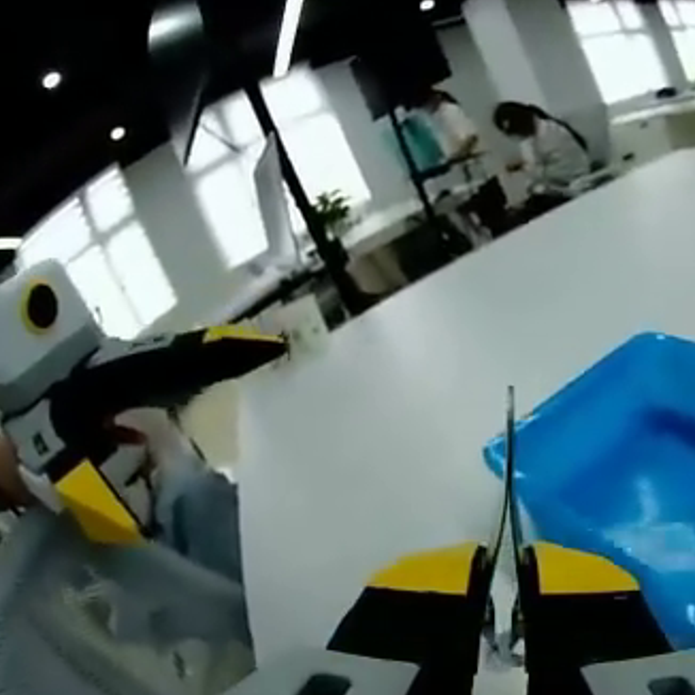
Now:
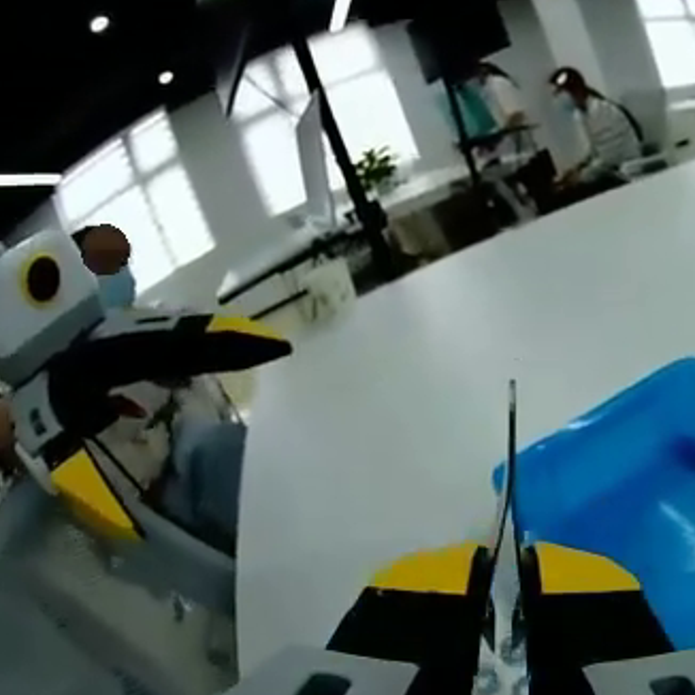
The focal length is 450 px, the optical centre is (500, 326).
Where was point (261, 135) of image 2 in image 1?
[214, 186]
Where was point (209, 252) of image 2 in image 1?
[173, 308]
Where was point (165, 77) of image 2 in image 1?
[117, 134]
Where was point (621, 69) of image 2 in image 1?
[562, 89]
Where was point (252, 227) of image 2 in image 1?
[213, 279]
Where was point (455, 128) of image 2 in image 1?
[404, 164]
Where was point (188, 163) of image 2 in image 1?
[145, 219]
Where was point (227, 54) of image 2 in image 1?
[183, 100]
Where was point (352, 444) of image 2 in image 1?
[343, 460]
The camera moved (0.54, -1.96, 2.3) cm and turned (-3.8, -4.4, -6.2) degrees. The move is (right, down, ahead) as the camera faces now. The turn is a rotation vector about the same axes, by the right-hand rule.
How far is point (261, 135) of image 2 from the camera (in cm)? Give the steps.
Same point in image 1: (214, 186)
Lens distortion: too large to triangulate
Depth by eye ≈ 349.8 cm
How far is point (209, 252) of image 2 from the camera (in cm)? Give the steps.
Same point in image 1: (173, 308)
Lens distortion: too large to triangulate
Depth by eye ≈ 357.6 cm
